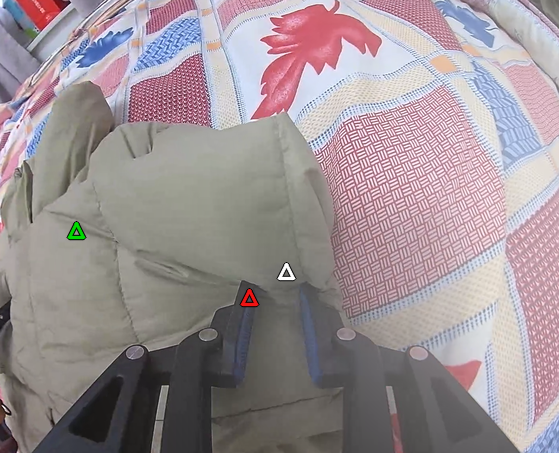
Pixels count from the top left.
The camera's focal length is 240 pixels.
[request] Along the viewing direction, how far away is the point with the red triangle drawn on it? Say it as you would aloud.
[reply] ten centimetres
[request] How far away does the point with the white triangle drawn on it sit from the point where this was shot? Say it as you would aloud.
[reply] ten centimetres
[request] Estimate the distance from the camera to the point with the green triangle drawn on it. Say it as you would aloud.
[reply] eleven centimetres
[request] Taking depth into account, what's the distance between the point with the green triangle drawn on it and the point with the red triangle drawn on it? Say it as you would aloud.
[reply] eleven centimetres
